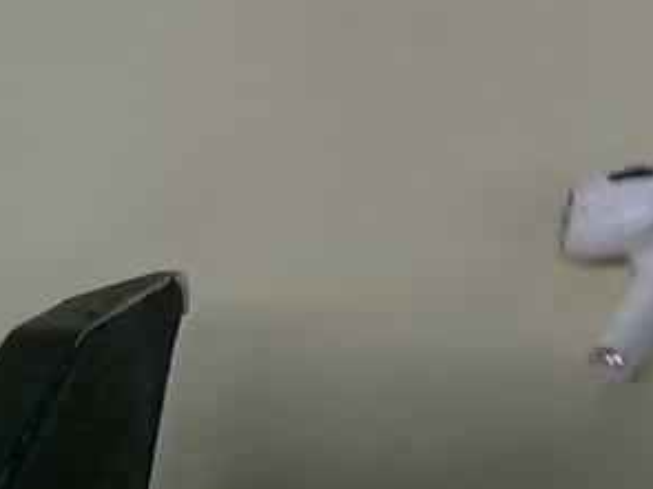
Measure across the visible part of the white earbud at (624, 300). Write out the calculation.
Real size ≈ 2.9 cm
Edge pixels: (624, 164), (624, 379)
Size in pixels = 379 − 164 = 215 px
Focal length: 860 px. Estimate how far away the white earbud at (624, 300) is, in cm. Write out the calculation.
Distance from the camera = focal length × real size ÷ size in pixels = 860 × 2.9 ÷ 215 = 11.6 cm
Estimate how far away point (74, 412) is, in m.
0.07
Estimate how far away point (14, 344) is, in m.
0.07
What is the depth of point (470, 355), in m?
0.11
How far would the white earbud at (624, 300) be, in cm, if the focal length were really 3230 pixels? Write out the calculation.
Distance from the camera = focal length × real size ÷ size in pixels = 3230 × 2.9 ÷ 215 = 43.6 cm
